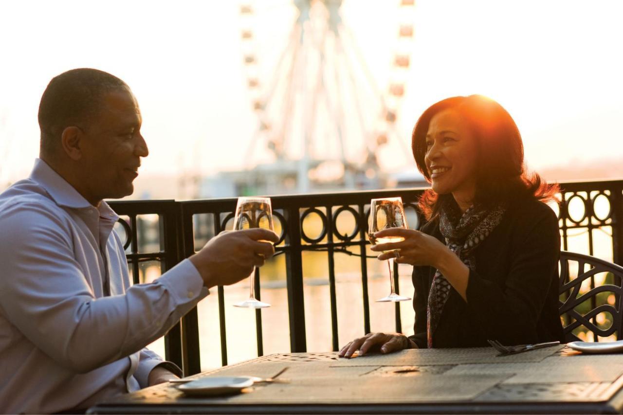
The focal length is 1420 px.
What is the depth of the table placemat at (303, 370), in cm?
234.7
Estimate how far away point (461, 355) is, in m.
2.40
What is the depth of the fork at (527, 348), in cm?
241.3
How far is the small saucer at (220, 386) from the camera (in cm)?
213.3
